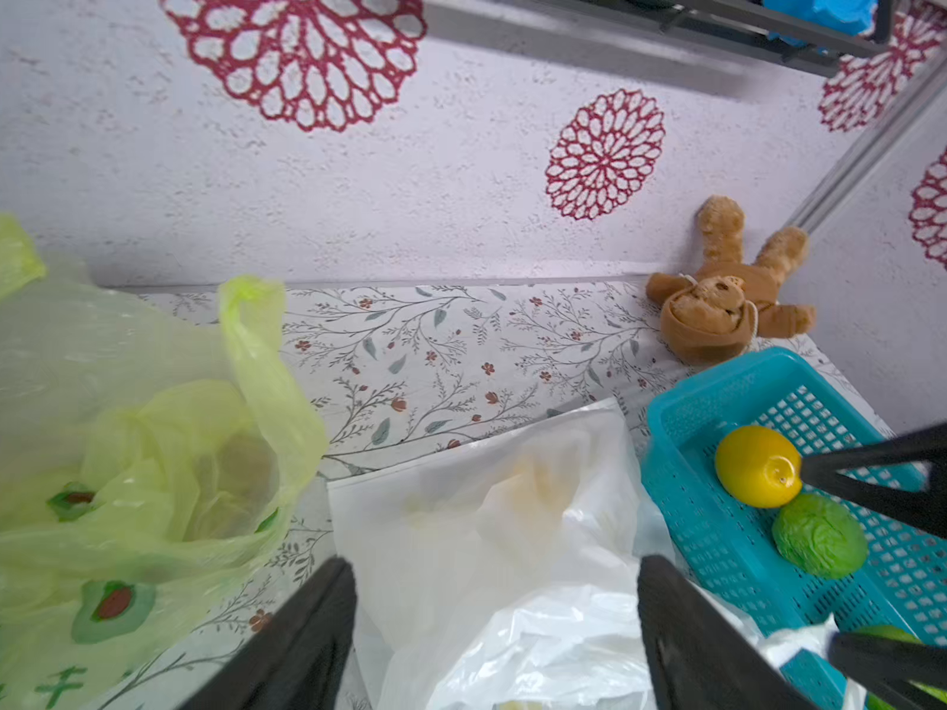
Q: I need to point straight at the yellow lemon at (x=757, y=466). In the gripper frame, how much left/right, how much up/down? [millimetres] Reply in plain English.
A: Aligning the claw with the yellow lemon at (x=757, y=466) in the end effector's frame takes 269 mm right and 206 mm down.
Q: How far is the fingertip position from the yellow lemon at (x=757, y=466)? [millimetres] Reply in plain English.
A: Measured from the fingertips, the yellow lemon at (x=757, y=466) is 429 mm away.
